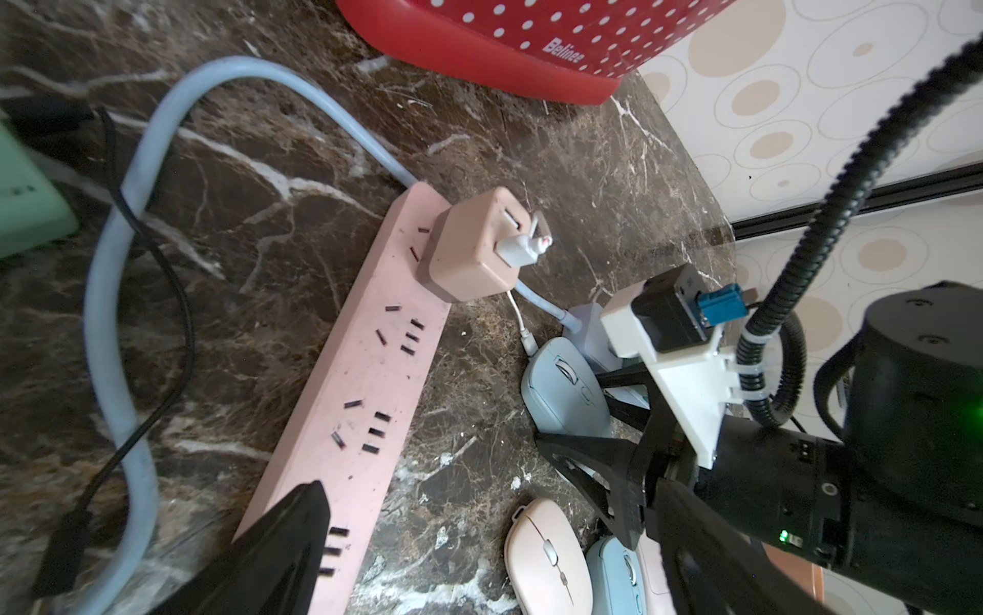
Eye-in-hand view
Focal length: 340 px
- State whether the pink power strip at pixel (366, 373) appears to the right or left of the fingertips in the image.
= left
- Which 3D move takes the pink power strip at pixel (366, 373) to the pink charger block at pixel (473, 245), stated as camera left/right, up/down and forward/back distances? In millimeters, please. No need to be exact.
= right by 46, up by 51, back by 4
